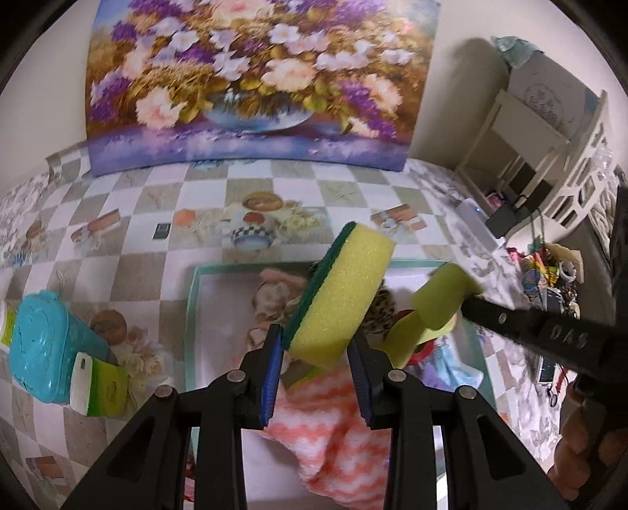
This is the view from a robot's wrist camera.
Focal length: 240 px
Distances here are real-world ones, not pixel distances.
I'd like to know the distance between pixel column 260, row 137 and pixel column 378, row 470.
0.423m
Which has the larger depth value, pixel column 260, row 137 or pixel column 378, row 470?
pixel column 260, row 137
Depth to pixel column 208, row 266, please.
0.205m
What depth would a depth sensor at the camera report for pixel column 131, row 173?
0.291m
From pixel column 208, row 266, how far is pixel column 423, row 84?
0.454m
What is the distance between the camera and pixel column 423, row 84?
0.303m
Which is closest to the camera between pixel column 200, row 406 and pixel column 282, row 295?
pixel column 200, row 406
